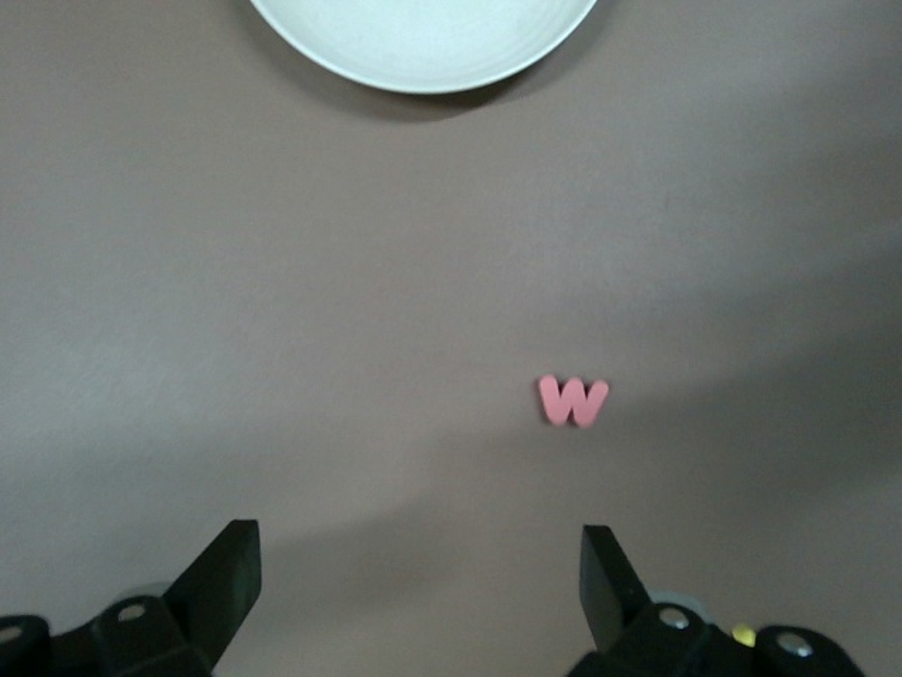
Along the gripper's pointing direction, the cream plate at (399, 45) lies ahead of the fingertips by 13.6 cm.
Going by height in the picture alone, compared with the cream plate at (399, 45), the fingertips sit lower.
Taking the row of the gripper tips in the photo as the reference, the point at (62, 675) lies below it.
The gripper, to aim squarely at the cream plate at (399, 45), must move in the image up.
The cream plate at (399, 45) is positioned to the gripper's left.
